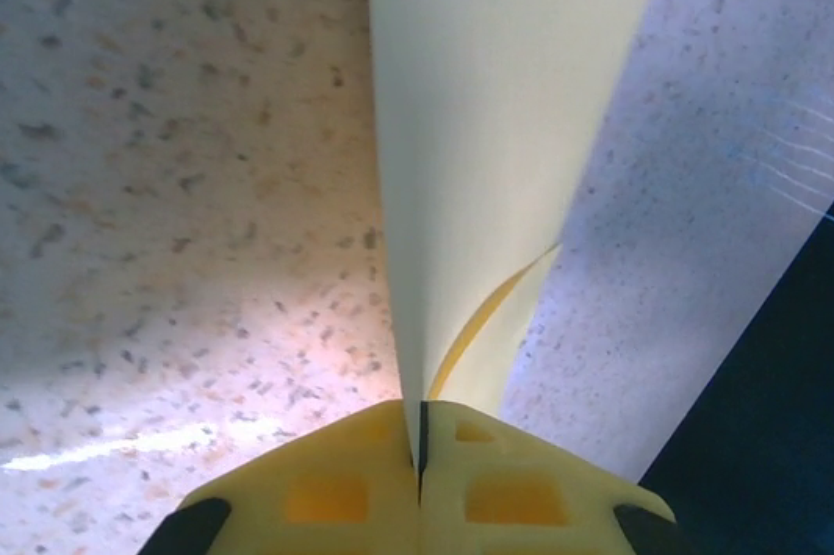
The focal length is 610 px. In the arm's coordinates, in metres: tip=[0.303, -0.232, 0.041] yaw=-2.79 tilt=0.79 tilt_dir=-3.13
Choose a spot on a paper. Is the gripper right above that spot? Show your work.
Paper: at (507, 71)
Spot straight below the gripper: (302, 317)
Error right in the image ≈ 0.049 m
Error up in the image ≈ 0.032 m
Image right, in the arm's axes = (cos(yaw), sin(yaw)) = (cos(-2.79), sin(-2.79)) = (-0.939, -0.344)
Image up, in the arm's axes = (-sin(yaw), cos(yaw)) = (0.344, -0.939)
Move = error right · image right + error up · image up = 0.049 · (-0.939, -0.344) + 0.032 · (0.344, -0.939) = (-0.035, -0.047) m
Goal = tip + move = (0.303, -0.232) + (-0.035, -0.047) = (0.268, -0.279) m
Distance to move = √((-0.035)² + (-0.047)²) = 0.059 m
Lined up (within 0.02 m)? 0.059 ≥ 0.02, so no
